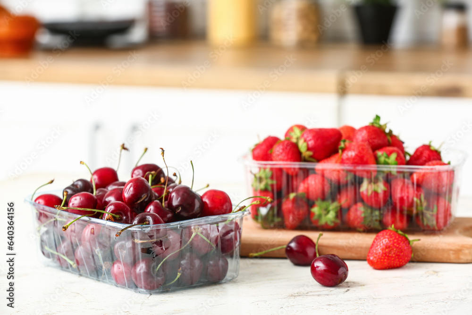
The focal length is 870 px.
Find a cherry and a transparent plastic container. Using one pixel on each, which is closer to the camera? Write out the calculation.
Cherry: pixel (328, 268), depth ≈ 64.6 cm
Transparent plastic container: pixel (355, 195), depth ≈ 72.5 cm
Comparison: 64.6 < 72.5
Answer: cherry
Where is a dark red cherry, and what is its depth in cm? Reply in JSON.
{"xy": [137, 194], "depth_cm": 63.5}
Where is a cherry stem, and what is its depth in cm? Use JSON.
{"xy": [248, 198], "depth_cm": 65.2}
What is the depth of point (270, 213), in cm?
75.6
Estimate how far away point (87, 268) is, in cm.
66.3
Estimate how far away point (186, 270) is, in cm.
64.0
